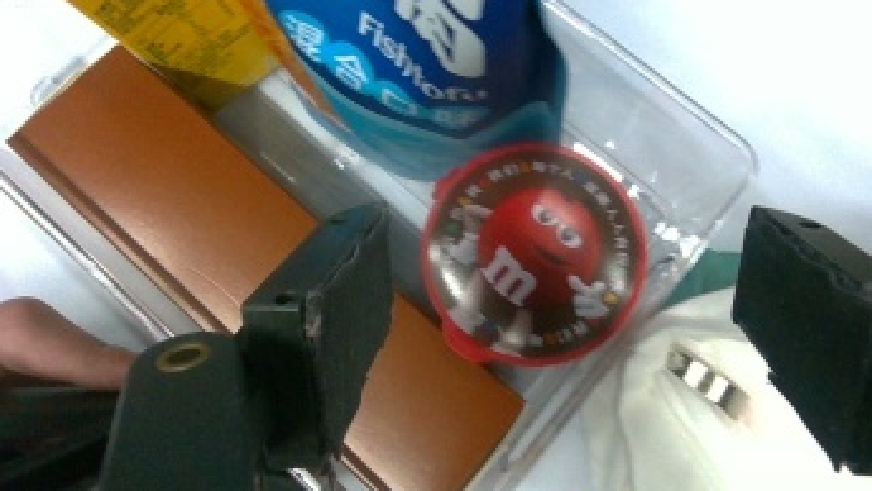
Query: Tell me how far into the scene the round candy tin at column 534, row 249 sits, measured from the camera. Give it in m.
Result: 0.147 meters or so.
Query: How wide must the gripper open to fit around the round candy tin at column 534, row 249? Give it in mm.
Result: About 61 millimeters.
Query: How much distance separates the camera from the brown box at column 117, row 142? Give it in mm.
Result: 178 millimeters or so.
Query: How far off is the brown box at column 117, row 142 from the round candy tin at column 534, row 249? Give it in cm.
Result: About 14.2 centimeters, straight-line.
